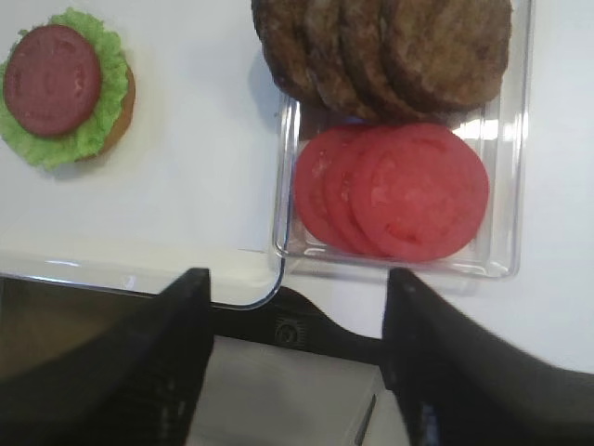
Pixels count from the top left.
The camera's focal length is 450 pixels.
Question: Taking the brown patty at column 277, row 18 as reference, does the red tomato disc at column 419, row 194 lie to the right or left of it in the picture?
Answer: Right

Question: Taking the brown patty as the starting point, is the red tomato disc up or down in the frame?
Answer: Down

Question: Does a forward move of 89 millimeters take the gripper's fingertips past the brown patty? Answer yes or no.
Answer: No

